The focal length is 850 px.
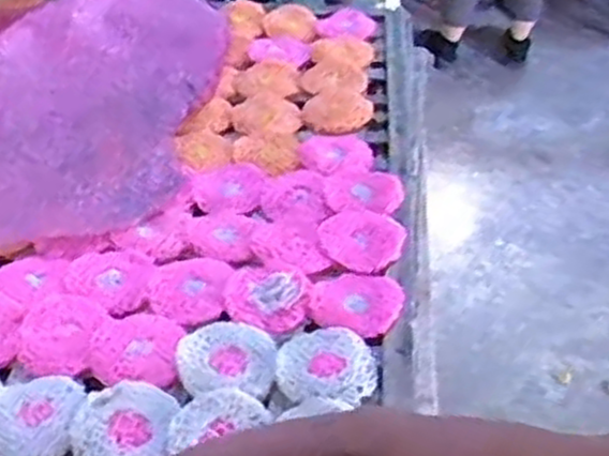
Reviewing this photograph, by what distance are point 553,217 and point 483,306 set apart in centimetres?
44.0

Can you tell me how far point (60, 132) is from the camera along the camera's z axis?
88.5 cm

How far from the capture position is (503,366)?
6.264 ft

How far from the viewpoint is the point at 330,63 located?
102.0 centimetres

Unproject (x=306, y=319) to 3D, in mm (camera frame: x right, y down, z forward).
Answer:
(1, 74, 687)

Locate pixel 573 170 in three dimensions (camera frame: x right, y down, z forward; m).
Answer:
(0.782, -0.167, 2.488)

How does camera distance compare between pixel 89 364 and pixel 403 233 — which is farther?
pixel 403 233

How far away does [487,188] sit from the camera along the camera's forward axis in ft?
7.807

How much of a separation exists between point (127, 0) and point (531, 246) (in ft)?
4.574

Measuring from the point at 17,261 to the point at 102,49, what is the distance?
37.5cm

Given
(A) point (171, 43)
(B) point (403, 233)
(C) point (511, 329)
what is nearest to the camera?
(B) point (403, 233)

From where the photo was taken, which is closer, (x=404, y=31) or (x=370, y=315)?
(x=370, y=315)

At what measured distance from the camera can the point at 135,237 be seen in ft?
2.522

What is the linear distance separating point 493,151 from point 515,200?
24.6 centimetres

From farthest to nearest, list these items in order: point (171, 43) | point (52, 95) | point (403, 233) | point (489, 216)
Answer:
1. point (489, 216)
2. point (171, 43)
3. point (52, 95)
4. point (403, 233)

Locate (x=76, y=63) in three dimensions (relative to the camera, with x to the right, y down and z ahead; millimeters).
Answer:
(-267, -193, 995)

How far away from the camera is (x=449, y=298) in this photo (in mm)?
2055

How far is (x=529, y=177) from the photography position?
8.026ft

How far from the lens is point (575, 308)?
204.3 cm

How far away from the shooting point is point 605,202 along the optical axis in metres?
2.389

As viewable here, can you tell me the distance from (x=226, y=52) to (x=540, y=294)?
1.273 meters

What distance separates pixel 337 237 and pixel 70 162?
289 mm

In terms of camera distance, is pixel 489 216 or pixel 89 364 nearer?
pixel 89 364
